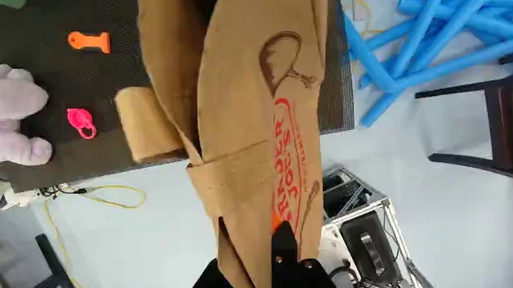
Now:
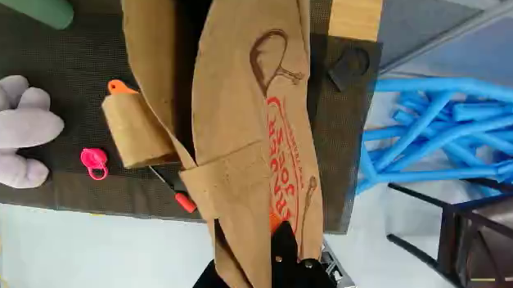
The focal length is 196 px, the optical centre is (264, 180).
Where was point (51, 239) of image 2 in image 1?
[105, 239]
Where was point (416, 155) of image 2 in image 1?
[436, 45]
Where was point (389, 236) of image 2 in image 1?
[431, 156]
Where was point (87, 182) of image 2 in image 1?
[86, 148]
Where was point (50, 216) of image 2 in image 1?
[97, 219]
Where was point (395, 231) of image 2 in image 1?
[438, 149]
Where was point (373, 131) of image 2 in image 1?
[379, 35]
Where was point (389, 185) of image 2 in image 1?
[416, 95]
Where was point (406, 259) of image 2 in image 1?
[458, 179]
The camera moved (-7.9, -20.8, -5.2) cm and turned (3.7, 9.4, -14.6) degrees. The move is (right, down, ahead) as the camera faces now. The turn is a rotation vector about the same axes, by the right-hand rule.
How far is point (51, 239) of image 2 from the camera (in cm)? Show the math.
Same point in image 1: (105, 239)
Lens distortion: too large to triangulate
Depth by eye ≈ 125.7 cm
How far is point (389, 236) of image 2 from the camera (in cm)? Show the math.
Same point in image 1: (431, 156)
Lens distortion: small
Without the rotation = (431, 156) rotated by (-3.7, -9.4, 14.6) degrees = (381, 205)
Parallax in y = 205 - 236 = -31 px
Pixels from centre = 205 - 180 = 25 px
Depth = (focal length × move down - pixels from centre × move ahead) / parallax = (196 × (-20.8) - 25 × (-5.2)) / (-31) = (-4076.8 - (-130)) / (-31) = -3946.8 / (-31) = 127.3 cm
